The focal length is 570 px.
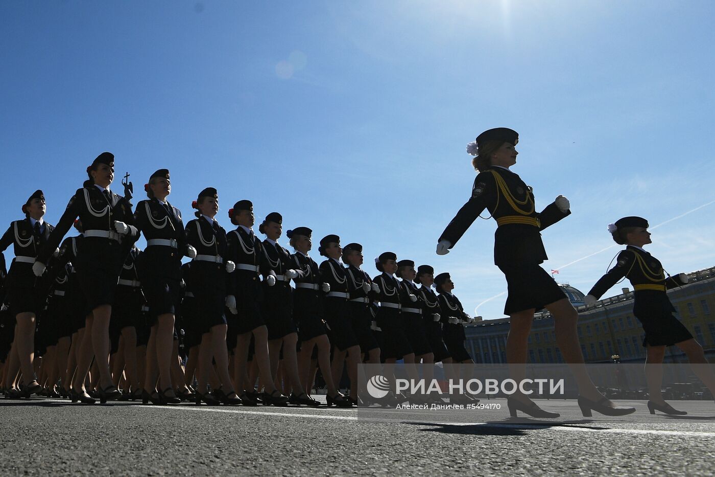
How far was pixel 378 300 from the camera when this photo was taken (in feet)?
32.4

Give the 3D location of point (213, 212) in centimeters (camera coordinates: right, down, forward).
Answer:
(-186, -33, 730)

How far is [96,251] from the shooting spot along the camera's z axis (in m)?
5.75

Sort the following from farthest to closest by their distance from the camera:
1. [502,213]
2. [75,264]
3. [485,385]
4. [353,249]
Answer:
[353,249] → [75,264] → [502,213] → [485,385]

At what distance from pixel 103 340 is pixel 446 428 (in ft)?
13.4

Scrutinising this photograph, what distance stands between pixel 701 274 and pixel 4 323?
79756mm

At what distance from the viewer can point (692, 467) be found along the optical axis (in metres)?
1.44

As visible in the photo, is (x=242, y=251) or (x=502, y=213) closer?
(x=502, y=213)

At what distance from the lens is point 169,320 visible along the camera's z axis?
19.8ft

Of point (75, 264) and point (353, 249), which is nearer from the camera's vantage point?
point (75, 264)

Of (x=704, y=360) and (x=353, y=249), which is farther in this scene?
(x=353, y=249)

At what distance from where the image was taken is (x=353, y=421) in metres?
3.07

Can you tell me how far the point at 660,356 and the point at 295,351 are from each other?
14.0 feet

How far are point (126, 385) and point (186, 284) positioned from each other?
1926 mm

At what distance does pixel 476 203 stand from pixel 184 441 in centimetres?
328

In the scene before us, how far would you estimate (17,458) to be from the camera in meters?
1.75

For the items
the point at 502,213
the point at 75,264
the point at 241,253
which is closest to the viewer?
the point at 502,213

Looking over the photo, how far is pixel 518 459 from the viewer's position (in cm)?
163

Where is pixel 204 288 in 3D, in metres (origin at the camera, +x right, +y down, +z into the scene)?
(-1.77, 0.58, 6.56)

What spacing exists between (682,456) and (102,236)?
18.2ft

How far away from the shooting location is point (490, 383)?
389 centimetres

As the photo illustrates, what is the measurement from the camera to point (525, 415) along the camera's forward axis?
4.70 meters

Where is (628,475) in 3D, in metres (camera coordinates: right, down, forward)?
(0.66, 0.57, 1.38)
